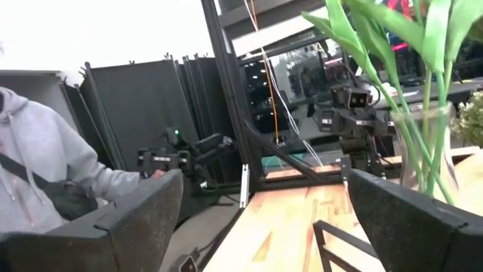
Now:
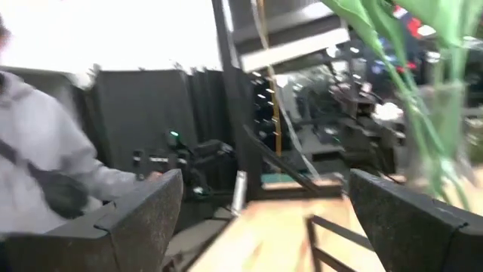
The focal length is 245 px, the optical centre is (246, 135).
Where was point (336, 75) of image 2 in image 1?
[328, 50]
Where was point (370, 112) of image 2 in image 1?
[364, 103]
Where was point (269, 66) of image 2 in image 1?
[261, 48]
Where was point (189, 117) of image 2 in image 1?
[185, 107]
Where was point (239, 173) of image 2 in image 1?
[243, 167]
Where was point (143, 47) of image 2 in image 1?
[130, 38]
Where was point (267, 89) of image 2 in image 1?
[260, 70]
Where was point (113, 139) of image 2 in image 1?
[112, 136]
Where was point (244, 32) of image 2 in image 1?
[232, 15]
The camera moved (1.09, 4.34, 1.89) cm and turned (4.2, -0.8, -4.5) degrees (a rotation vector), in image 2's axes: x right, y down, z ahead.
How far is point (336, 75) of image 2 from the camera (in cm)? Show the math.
Same point in image 1: (328, 50)
Lens distortion: small
Corrected for the turn = (328, 50) rotated by (-4.2, 0.8, 4.5) degrees = (336, 76)
Disparity in y = 76 - 75 = 1 px, too small to triangulate
Estimated depth ≈ 354.6 cm
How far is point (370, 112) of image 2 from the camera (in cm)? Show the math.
Same point in image 1: (364, 103)
Lens distortion: small
Corrected for the turn = (364, 103) rotated by (-4.2, 0.8, 4.5) degrees = (369, 130)
Disparity in y = 130 - 112 = 18 px
Pixels from centre = 130 - 135 = -5 px
Depth = (focal length * move down - pixels from centre * move ahead) / disparity = (245 * 4.34 - (-5) * 1.89) / 18 = (1063.3 - (-9.45)) / 18 = 1072.75 / 18 = 59.6 cm
